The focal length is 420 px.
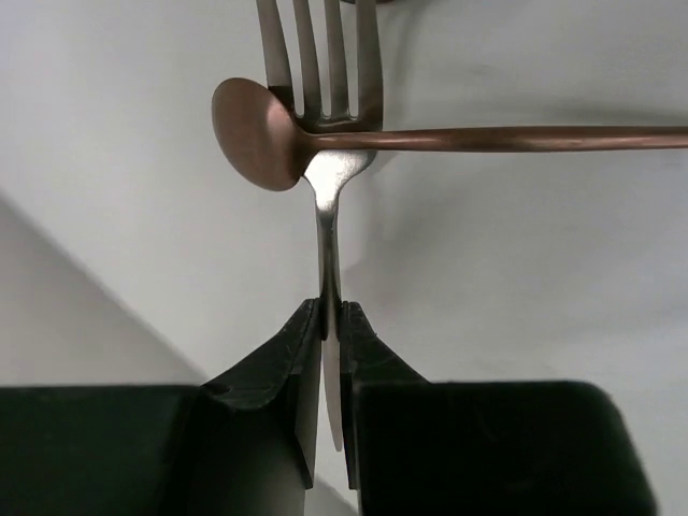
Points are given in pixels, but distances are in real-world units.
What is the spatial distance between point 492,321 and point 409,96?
0.08 m

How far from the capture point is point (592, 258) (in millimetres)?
112

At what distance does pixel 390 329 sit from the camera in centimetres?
18.3

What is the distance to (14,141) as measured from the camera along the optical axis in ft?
0.90

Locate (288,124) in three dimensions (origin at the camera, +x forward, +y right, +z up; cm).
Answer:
(10.0, -1.4, 3.3)

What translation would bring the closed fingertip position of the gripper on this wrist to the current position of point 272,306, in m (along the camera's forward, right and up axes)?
(0.079, -0.035, -0.007)

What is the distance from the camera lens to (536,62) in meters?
0.09

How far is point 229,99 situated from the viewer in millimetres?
98

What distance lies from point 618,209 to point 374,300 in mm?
97

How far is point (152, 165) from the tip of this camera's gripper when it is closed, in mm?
121

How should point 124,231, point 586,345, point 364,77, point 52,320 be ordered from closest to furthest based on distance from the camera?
point 364,77 < point 586,345 < point 124,231 < point 52,320

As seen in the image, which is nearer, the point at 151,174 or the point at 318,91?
the point at 318,91

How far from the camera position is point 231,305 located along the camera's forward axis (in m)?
0.26

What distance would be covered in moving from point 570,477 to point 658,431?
14.6 centimetres

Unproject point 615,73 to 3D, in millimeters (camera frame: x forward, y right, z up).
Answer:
(85, 55, 39)

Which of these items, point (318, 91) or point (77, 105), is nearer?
point (318, 91)

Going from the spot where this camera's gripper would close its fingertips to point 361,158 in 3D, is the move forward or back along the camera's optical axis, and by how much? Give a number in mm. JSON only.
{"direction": "back", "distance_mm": 43}

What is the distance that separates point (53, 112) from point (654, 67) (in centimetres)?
26.1

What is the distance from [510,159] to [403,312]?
0.262 ft

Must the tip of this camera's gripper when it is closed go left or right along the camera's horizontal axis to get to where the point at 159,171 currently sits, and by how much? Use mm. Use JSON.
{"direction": "left", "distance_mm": 85}

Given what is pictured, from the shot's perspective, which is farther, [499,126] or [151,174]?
[151,174]

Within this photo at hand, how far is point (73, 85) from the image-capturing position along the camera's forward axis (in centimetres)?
19.4

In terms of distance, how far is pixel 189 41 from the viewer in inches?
5.49

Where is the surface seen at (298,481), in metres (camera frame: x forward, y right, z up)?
(0.073, -0.008, -0.038)

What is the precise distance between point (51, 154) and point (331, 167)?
0.780 feet

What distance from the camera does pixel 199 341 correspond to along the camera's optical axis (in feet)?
1.08

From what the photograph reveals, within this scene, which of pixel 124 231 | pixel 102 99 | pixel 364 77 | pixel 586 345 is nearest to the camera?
pixel 364 77
